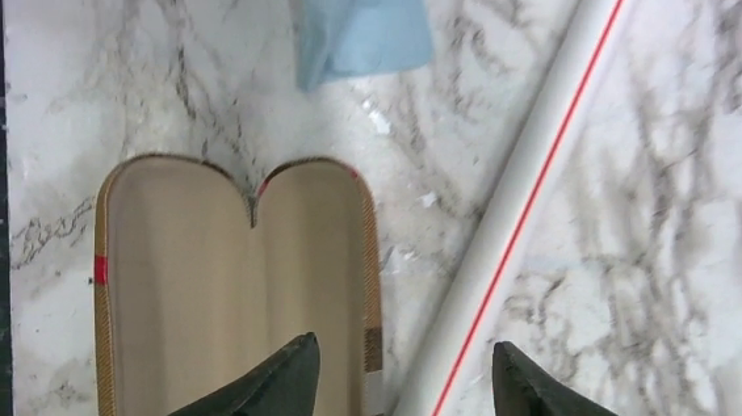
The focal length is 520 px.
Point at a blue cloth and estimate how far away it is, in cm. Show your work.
Pixel: (365, 25)
Edge pixels: (301, 28), (428, 28)
Span in pixels = 428 − 301 = 127 px
True span ≈ 6.0 cm
Depth = focal length × true span / span in pixels = 520 × 6.0 / 127 = 24.6 cm
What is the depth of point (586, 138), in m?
0.265
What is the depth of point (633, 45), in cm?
27.1
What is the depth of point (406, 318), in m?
0.245
